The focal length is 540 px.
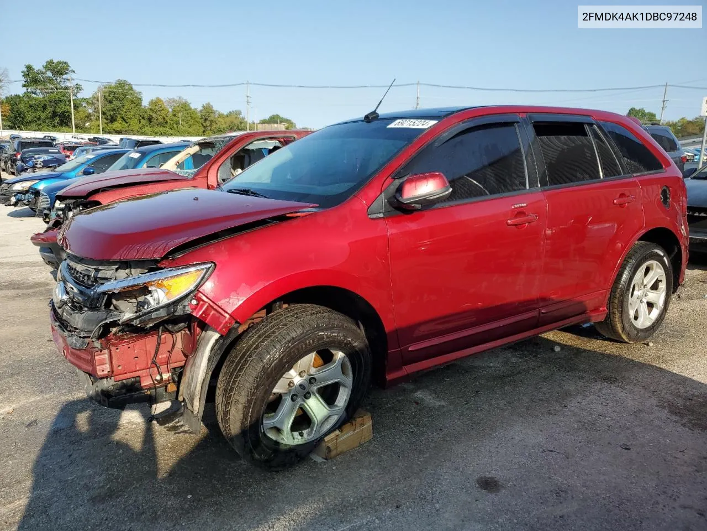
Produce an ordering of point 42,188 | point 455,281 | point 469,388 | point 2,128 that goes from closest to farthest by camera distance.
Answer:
point 455,281
point 469,388
point 42,188
point 2,128

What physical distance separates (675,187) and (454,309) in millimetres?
2617

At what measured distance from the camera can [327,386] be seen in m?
2.98

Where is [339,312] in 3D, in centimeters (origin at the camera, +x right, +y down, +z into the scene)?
(-8, 26, 298)

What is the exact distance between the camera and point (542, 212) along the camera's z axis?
357 cm

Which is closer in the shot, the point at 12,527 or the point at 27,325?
the point at 12,527

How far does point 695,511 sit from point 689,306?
12.6ft

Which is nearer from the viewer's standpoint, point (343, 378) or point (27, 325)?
point (343, 378)

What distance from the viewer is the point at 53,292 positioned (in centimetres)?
300

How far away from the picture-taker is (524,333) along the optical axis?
3.73 meters

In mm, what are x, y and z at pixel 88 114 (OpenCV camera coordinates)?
(-39358, -22449, 79688)

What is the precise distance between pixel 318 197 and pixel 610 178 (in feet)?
7.81

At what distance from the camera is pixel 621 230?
13.4ft

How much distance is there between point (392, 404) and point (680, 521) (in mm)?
1680

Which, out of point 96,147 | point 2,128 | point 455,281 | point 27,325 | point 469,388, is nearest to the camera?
point 455,281

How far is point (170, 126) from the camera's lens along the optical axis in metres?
75.8

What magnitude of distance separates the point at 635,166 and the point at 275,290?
3288 millimetres

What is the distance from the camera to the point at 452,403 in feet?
11.7

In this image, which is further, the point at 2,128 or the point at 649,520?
the point at 2,128

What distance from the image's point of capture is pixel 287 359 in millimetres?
2609

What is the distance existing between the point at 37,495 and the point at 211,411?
41.2 inches

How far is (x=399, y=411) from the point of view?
345cm

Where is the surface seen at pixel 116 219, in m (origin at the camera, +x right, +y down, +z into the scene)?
(-1.25, -0.24, 2.84)
